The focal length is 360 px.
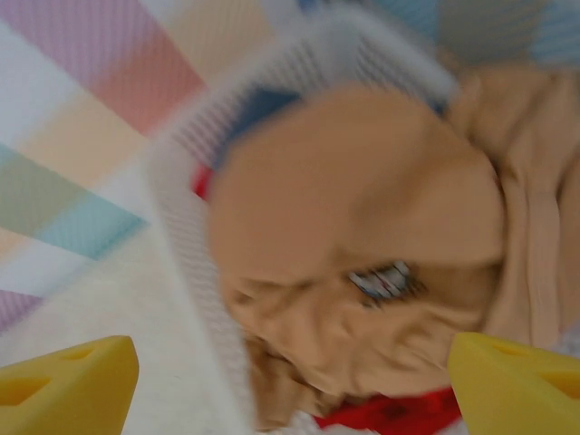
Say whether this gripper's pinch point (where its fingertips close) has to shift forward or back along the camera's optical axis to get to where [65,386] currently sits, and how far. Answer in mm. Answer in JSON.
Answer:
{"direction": "back", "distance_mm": 26}

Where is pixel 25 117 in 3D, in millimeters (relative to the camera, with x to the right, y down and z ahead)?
(-227, -89, 308)

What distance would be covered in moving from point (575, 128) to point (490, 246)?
8.9 centimetres

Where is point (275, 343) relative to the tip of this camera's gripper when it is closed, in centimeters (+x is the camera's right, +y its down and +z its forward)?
(-0.9, 5.4, 16.1)

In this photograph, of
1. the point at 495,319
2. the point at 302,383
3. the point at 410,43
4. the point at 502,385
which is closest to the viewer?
the point at 502,385

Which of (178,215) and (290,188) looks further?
(178,215)

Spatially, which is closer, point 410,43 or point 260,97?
point 410,43

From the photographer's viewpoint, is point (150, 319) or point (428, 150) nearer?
point (428, 150)

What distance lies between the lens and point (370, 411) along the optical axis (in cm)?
23.2

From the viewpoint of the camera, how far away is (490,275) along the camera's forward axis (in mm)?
200

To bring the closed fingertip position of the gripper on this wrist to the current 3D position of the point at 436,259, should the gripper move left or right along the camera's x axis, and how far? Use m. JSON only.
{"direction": "right", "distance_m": 0.083}

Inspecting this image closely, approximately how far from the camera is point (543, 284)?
18.7 cm

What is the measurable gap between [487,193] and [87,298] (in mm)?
452

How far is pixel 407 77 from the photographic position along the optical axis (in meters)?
0.310

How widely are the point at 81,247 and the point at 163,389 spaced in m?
0.208

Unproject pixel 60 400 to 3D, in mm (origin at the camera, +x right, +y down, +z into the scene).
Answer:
(-41, 33, 65)

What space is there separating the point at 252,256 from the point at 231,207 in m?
0.036

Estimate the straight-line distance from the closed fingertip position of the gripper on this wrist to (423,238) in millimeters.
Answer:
133

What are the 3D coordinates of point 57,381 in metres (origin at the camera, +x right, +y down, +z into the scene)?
(-0.044, 0.031, 0.067)

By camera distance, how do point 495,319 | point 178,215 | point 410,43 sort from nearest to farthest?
point 495,319 < point 410,43 < point 178,215

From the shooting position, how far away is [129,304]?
420 millimetres

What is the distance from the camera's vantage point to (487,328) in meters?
0.193

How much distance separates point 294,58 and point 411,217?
0.235m

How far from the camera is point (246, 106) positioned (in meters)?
0.346

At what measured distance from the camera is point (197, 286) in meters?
0.287

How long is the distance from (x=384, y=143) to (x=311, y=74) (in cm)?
20.9

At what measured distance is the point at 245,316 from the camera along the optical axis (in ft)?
0.844
